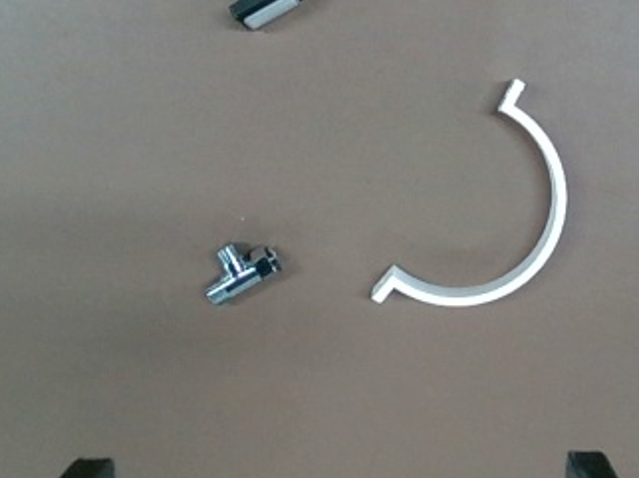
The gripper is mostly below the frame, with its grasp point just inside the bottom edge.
For the fingers to line up with the curved strip, the hand should shift 0.013 metres right.
For the fingertips to be even with the curved strip, the arm must advance 0.413 metres.
